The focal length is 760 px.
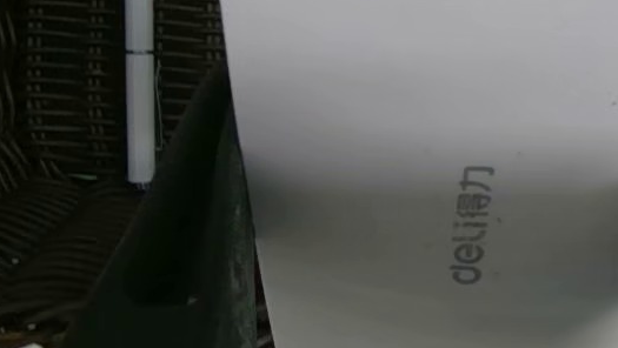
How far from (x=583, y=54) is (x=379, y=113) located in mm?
29

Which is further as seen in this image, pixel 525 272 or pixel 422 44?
pixel 525 272

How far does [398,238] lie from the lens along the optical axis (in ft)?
0.394

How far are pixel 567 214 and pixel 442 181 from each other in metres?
0.020

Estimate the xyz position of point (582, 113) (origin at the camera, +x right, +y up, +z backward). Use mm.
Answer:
(38, 8, -101)

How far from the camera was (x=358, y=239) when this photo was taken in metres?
0.122

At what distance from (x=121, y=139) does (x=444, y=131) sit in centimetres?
19.9

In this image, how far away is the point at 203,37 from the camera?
0.941 ft

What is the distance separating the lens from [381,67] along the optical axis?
10.1 centimetres

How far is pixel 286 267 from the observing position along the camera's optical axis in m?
0.128

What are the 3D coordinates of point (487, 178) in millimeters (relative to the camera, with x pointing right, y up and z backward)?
(27, -1, -110)

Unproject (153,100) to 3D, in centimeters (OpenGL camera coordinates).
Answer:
(-5.4, 2.6, -27.4)

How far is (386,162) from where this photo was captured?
0.110m

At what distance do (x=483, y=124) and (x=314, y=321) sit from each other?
0.051 m

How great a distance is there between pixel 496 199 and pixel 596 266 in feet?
0.074

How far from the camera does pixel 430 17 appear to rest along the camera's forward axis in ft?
0.311

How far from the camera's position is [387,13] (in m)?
0.095

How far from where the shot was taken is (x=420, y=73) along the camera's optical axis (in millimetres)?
100
